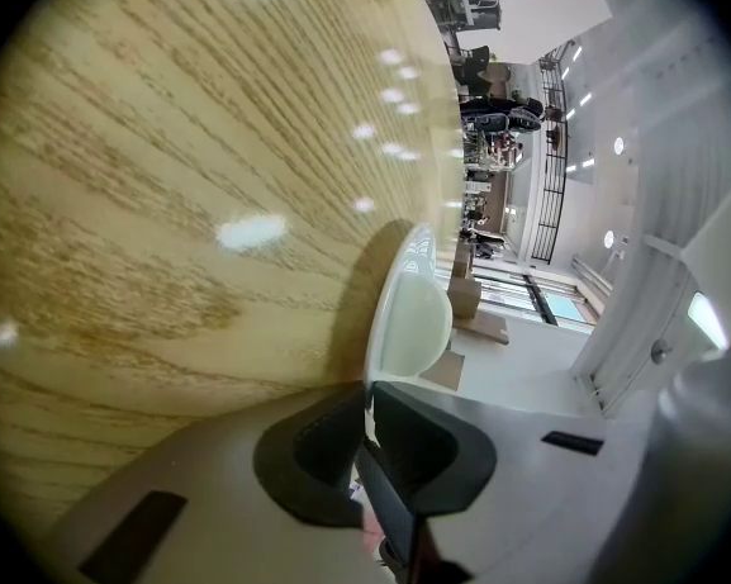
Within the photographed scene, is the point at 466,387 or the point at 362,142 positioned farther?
the point at 466,387

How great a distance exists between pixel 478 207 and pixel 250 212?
7.412 meters

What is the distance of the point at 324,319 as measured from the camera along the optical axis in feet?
0.315

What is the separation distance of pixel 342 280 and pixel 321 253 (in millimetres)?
29

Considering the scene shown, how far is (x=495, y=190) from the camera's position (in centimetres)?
530.8

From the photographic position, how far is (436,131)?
15.4 centimetres

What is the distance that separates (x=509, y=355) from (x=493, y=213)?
18.356 feet

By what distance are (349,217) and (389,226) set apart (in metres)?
0.043

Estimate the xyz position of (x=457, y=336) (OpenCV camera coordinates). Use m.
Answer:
(1.381, 0.668, 2.659)

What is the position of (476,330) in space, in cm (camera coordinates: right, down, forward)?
(156.6, 54.0, 244.1)

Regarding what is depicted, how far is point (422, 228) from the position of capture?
0.135 m

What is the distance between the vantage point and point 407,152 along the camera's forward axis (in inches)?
4.33

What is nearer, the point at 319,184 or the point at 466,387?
the point at 319,184

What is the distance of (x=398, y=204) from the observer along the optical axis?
116 mm

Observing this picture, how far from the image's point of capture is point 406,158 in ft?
0.360

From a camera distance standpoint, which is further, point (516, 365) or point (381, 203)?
point (516, 365)

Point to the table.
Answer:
(157,191)

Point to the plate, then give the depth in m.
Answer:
(408, 307), 0.131 m

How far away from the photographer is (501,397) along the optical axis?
1793mm
